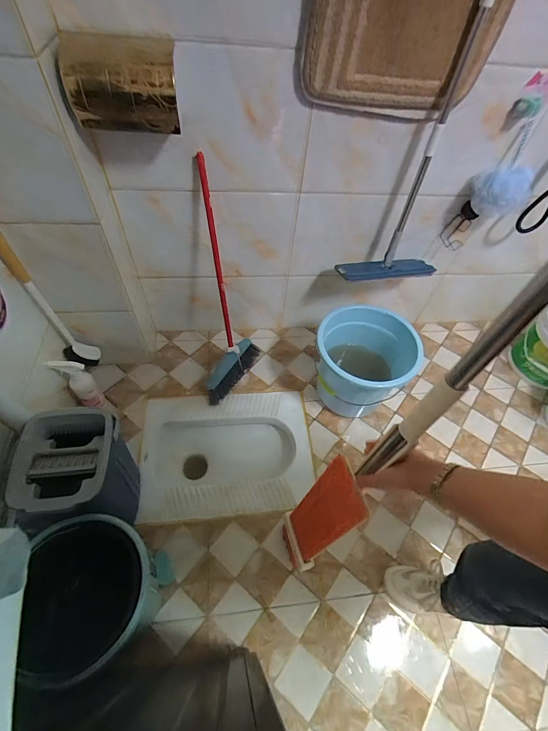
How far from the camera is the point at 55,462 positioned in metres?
0.729

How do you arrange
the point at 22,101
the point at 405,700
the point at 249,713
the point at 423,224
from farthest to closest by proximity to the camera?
1. the point at 423,224
2. the point at 405,700
3. the point at 249,713
4. the point at 22,101

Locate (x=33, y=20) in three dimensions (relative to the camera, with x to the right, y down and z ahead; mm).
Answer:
(-460, -658, 645)

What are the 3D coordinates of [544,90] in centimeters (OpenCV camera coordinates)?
(63.3, -64.2, 79.0)

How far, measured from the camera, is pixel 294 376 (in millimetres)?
1282

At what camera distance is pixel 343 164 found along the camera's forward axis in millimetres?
891

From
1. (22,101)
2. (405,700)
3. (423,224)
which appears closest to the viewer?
(22,101)

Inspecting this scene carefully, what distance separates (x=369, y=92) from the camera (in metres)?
0.741

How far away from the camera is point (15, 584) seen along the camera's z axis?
150mm

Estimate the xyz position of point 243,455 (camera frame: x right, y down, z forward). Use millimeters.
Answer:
(-113, 334, 1258)

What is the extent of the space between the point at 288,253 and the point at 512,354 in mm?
989

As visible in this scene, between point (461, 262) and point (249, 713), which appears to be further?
point (461, 262)

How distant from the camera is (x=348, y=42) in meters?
0.662

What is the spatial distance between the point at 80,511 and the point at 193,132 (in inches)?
34.47

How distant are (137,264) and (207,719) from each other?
1162 mm

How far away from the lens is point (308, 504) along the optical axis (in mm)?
748

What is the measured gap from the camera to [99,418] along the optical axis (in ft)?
2.533

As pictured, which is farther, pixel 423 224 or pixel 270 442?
pixel 270 442

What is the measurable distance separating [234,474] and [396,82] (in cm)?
121.2

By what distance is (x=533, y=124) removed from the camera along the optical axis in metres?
0.853

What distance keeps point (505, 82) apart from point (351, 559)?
4.100 ft

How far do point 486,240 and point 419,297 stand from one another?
0.960 feet

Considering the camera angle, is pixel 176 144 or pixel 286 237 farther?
pixel 286 237
